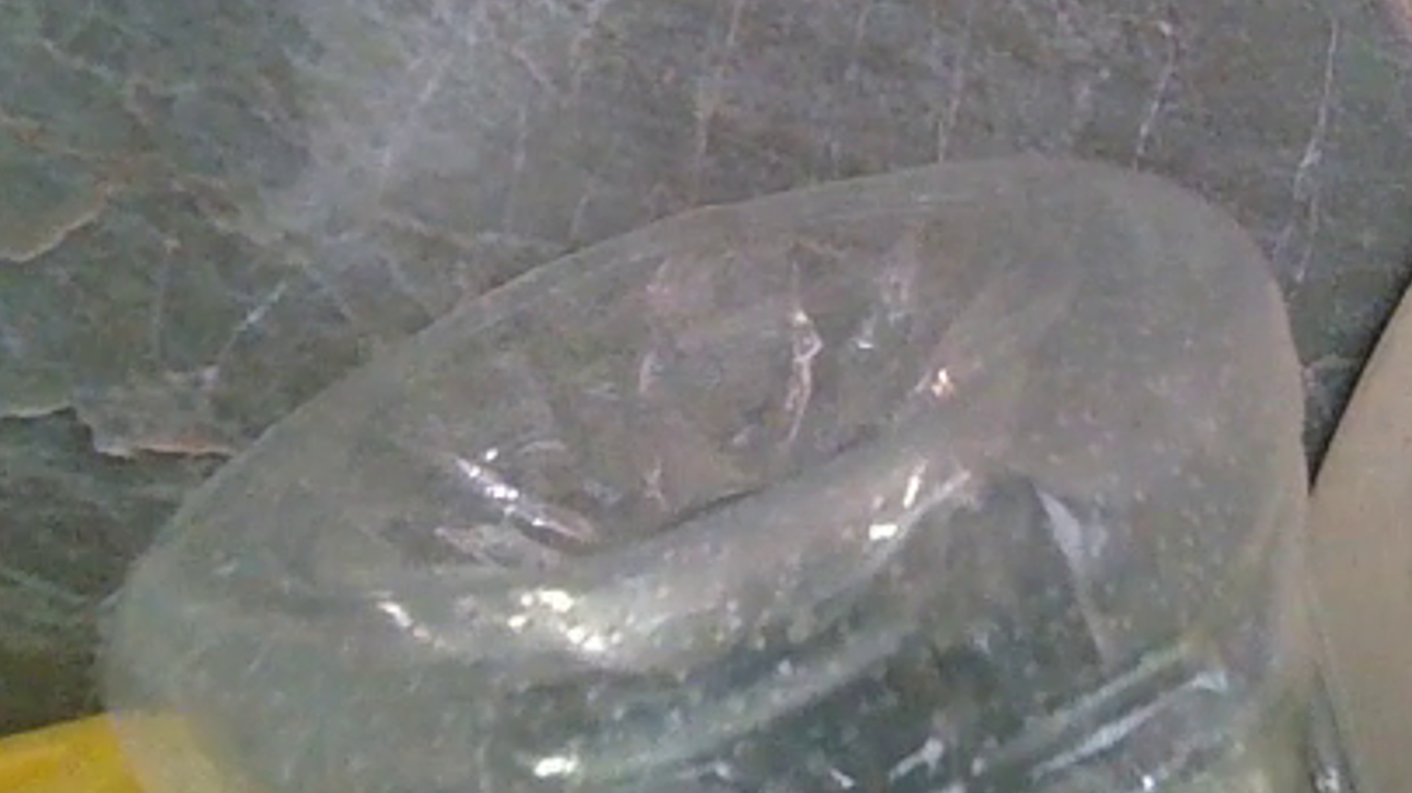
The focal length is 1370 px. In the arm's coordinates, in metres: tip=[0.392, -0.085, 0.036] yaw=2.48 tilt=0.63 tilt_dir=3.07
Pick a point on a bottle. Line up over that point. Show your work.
Bottle: pixel (763, 648)
Spot straight below the gripper: (788, 696)
Gap right in the picture ~ -0.001 m
Gap up in the picture ~ 0.003 m
Picture right, in the arm's axes = (cos(yaw), sin(yaw)) = (cos(2.48), sin(2.48)) = (-0.789, 0.614)
Picture up, in the arm's axes = (-sin(yaw), cos(yaw)) = (-0.614, -0.789)
Move = gap right * picture right + gap up * picture up = -0.001 * (-0.789, 0.614) + 0.003 * (-0.614, -0.789) = (-0.001, -0.003) m
New position = tip + move = (0.392, -0.085) + (-0.001, -0.003) = (0.391, -0.088) m
Length of the move = sqrt((-0.001)**2 + (-0.003)**2) = 0.003 m
Already lined up (within 0.02 m)? 0.003 < 0.02, so yes
